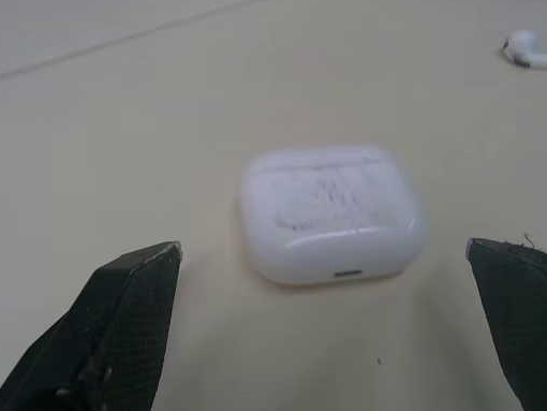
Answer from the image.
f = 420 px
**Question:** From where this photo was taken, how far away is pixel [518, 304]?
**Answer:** Somewhere near 0.075 meters.

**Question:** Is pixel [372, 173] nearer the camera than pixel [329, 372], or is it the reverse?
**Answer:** Going with pixel [329, 372].

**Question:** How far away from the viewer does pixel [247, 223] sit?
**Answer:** The depth is 0.110 meters.

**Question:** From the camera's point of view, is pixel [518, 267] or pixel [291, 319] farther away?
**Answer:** Pixel [291, 319], by depth.

